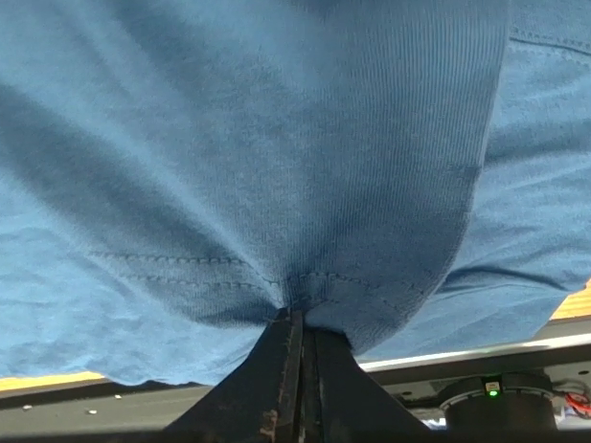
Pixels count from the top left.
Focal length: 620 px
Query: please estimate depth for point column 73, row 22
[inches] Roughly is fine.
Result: 6
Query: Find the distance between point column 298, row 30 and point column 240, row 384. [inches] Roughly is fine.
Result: 4
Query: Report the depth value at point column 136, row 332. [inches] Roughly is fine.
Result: 12
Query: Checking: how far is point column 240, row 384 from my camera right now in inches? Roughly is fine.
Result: 4
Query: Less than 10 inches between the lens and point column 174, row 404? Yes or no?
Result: No
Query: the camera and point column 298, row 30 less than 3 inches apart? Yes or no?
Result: No
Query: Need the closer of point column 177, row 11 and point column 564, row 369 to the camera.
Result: point column 177, row 11
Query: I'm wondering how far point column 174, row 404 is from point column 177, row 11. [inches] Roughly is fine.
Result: 12
